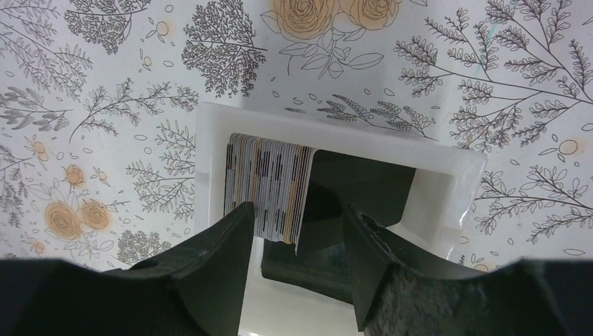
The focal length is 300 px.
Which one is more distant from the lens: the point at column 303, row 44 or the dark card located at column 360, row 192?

The point at column 303, row 44.

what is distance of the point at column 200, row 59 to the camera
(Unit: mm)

205 millimetres.

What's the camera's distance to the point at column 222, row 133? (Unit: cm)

13.7 centimetres.

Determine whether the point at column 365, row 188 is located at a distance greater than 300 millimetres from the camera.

No.

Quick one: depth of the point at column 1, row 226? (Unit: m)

0.304 metres.

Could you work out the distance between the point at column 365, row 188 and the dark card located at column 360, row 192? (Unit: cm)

0.4 centimetres.

